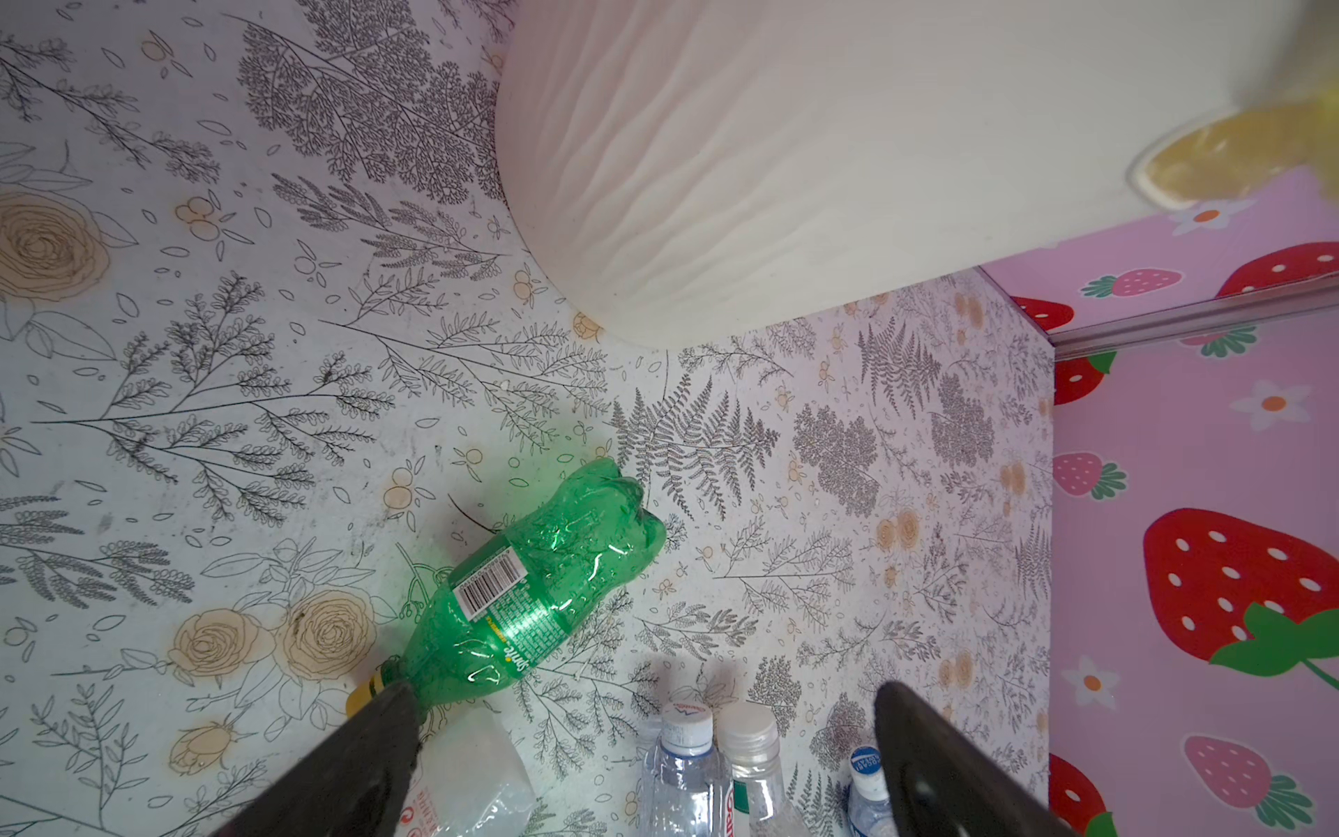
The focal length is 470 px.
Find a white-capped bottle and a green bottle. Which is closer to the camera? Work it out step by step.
White-capped bottle: at (755, 727), depth ≈ 30.8 cm
Green bottle: at (527, 588), depth ≈ 21.5 cm
Depths: 21.5 < 30.8
Closer to the camera: green bottle
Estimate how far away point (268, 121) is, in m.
0.224
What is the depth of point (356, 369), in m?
0.237
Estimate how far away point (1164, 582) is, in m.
0.627
